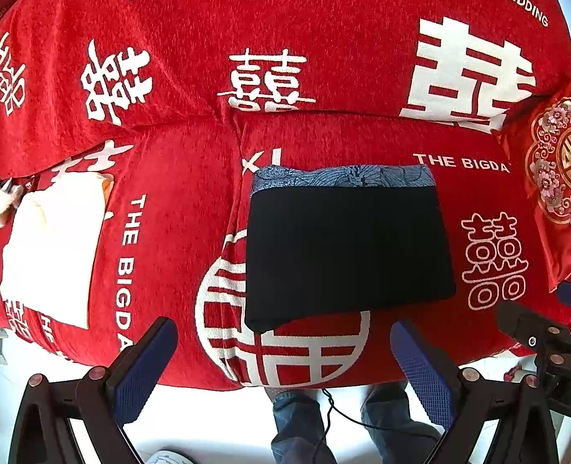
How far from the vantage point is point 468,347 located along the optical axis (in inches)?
12.73

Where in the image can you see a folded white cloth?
(53,248)

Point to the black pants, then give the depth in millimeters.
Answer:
(346,252), 308 millimeters

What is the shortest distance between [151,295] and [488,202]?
65.6cm

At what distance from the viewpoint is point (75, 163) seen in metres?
0.518

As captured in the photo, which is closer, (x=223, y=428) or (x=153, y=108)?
(x=153, y=108)

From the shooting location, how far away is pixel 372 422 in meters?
0.534

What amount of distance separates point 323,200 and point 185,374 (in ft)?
1.164

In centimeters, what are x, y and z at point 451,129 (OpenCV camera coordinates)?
(39.2, -24.8, 47.6)

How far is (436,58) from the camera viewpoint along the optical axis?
354 millimetres

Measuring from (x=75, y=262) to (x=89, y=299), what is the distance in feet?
0.303

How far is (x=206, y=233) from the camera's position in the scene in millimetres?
425

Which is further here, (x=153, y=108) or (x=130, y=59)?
(x=153, y=108)

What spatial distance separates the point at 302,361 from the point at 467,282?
12.00 inches

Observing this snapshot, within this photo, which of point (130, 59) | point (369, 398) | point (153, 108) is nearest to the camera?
point (130, 59)

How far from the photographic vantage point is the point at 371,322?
34.4 cm

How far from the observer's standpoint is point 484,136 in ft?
1.552

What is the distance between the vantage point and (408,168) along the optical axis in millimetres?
335

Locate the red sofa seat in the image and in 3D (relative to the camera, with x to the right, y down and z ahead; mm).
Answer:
(181, 194), at (-194, -71, 448)

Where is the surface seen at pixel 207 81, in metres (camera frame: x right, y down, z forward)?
(-0.153, -0.300, 0.427)
